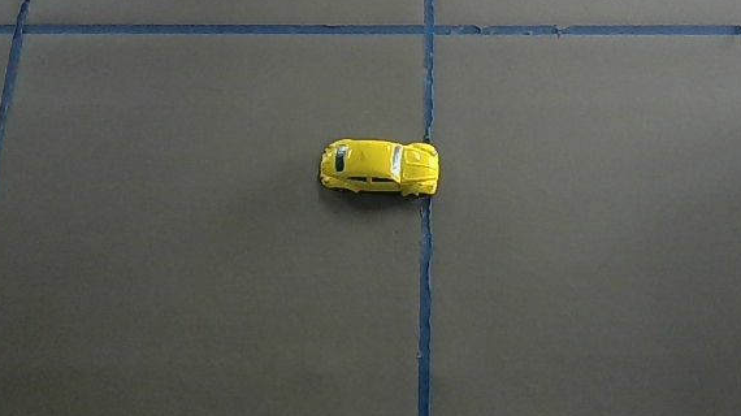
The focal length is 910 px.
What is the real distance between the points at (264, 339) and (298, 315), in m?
0.035
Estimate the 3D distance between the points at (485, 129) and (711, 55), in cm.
23.7
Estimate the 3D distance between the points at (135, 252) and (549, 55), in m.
0.429
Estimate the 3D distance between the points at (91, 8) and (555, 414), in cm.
58.8
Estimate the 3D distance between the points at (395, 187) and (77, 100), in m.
0.317
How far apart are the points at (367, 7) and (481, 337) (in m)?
0.342
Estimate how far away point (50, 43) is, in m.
0.891
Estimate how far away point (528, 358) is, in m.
0.788
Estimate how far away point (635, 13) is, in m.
0.904
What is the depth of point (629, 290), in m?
0.810
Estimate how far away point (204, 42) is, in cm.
89.3
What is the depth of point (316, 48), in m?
0.892
